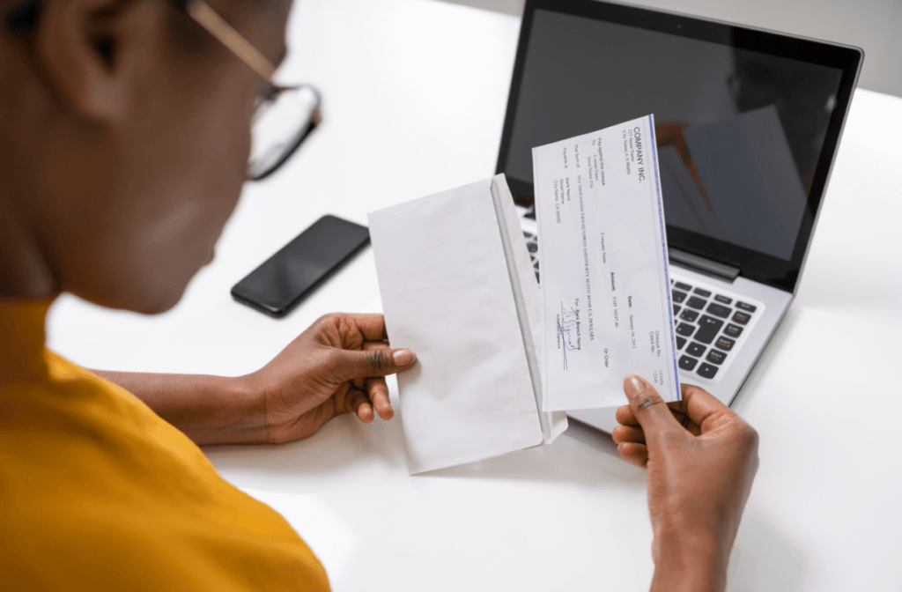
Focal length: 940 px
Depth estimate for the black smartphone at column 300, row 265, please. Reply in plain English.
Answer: Relative to the camera, the black smartphone at column 300, row 265 sits at a depth of 0.927 meters.
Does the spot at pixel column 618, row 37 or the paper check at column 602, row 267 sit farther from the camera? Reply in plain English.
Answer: In this photo, of the spot at pixel column 618, row 37 and the paper check at column 602, row 267, the more distant one is the spot at pixel column 618, row 37.
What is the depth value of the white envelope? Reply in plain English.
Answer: Along the camera's viewing axis, the white envelope is 0.744 meters out.
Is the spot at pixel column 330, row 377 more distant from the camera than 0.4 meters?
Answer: Yes
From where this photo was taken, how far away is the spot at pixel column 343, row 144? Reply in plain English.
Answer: From where the picture was taken, the spot at pixel column 343, row 144 is about 1.132 meters away.
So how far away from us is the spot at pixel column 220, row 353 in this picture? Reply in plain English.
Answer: The camera is separated from the spot at pixel column 220, row 353 by 0.837 meters.
